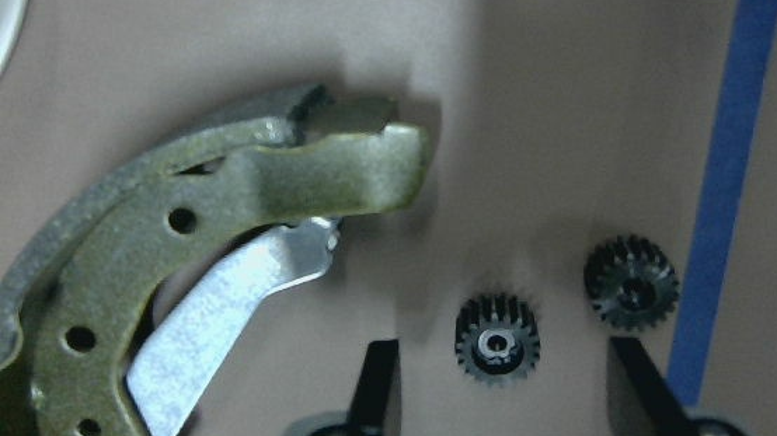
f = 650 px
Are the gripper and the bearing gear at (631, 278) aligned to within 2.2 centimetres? No
